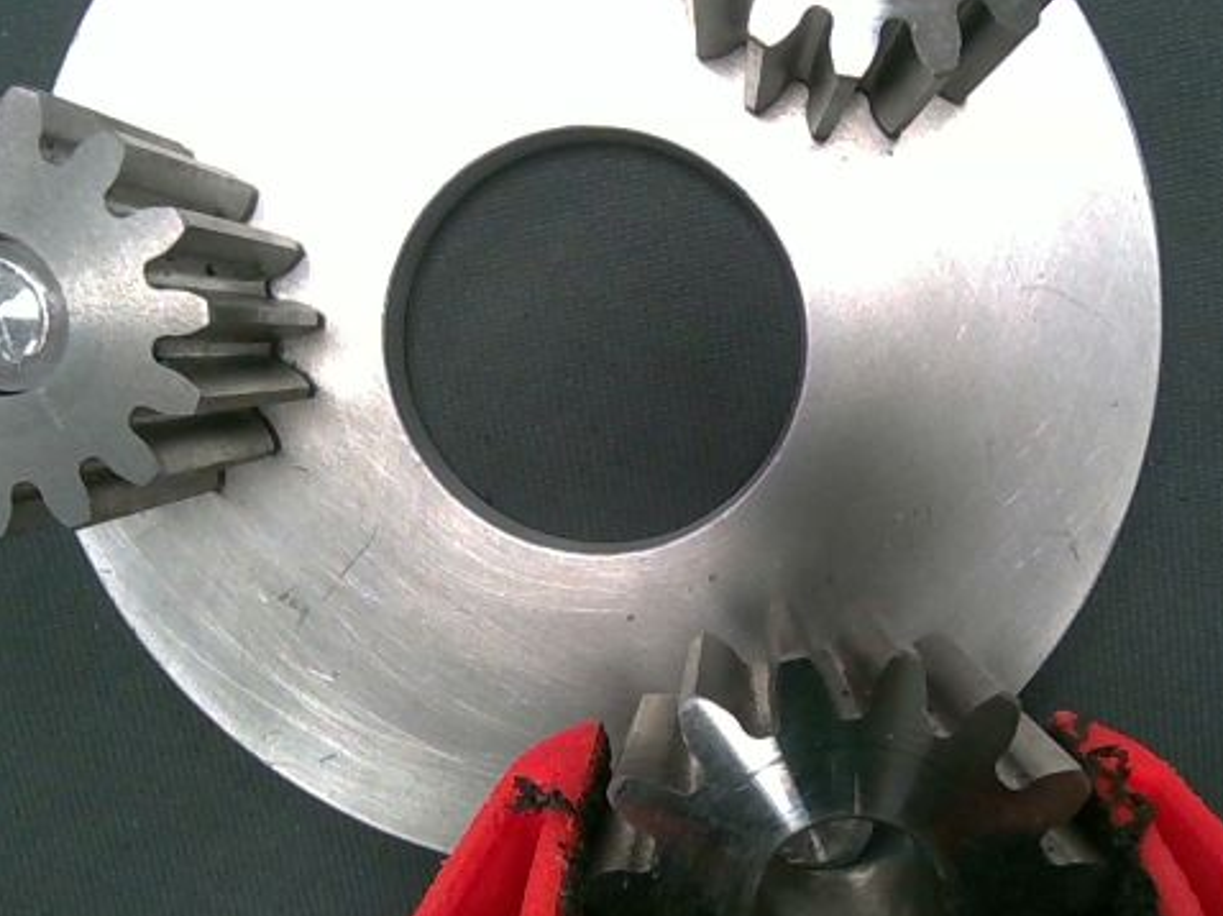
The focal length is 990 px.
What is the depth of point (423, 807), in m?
0.126
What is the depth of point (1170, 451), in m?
0.128
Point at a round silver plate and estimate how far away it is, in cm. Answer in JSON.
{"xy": [339, 47], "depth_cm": 11.1}
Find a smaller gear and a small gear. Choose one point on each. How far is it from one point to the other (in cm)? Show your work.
Smaller gear: at (845, 858), depth ≈ 8.4 cm
Small gear: at (101, 321), depth ≈ 9.0 cm
Offset across the image ≈ 8.3 cm
Depth offset = 9.0 - 8.4 = 0.6 cm
Distance = √(offset across the image² + depth offset²) = √(8.3² + 0.6²) = 8.3 cm
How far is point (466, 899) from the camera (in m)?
0.071
